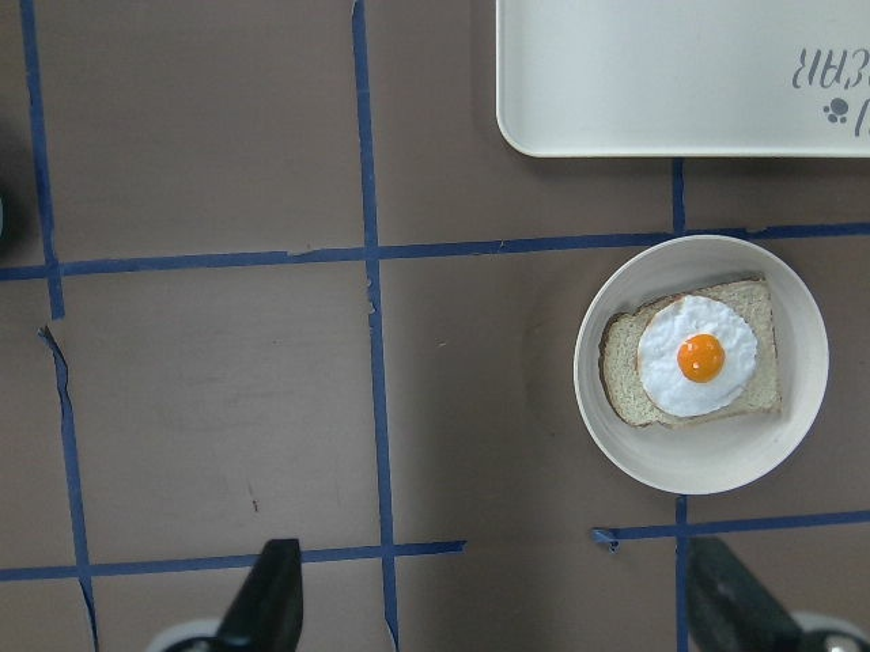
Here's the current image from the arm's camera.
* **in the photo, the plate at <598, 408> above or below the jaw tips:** Above
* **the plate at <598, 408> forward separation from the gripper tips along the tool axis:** 325 mm
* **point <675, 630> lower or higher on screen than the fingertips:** Lower
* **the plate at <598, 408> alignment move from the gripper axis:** Right: 108 mm / down: 41 mm
